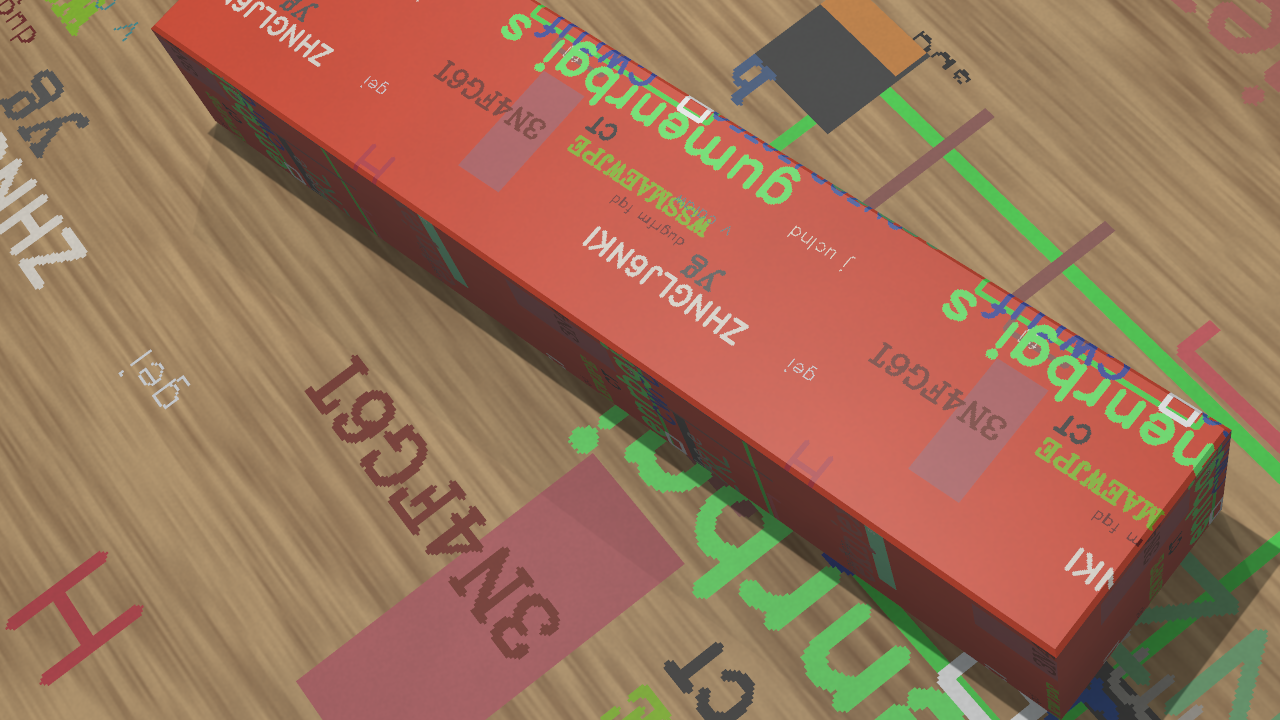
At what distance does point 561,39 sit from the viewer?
1.245 feet

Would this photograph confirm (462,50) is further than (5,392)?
No

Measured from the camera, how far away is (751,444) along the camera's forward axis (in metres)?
0.340

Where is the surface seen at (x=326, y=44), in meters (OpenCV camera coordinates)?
(-0.057, -0.057, 0.389)

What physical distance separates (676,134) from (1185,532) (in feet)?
0.350

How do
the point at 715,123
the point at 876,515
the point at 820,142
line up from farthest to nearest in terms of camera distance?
the point at 820,142 > the point at 715,123 > the point at 876,515

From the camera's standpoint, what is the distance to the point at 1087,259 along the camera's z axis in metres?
0.379

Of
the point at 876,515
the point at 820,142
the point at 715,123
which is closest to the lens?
the point at 876,515

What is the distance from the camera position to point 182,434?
40.0 cm

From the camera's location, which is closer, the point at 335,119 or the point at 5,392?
the point at 335,119

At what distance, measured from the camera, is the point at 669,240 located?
1.174 feet

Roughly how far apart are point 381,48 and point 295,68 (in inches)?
0.64

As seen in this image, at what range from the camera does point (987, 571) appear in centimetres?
32.2

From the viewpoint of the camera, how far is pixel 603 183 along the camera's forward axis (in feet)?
1.198

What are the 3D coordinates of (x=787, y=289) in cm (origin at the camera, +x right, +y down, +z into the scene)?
(2.4, -1.1, 35.0)

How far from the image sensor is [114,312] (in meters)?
0.415

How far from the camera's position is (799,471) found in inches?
13.20

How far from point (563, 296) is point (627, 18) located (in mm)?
86

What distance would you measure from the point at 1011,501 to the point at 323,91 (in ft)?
0.475

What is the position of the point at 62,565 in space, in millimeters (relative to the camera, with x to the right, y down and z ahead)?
(-105, 38, 393)

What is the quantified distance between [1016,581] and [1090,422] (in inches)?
1.11

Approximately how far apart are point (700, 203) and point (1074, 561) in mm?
88
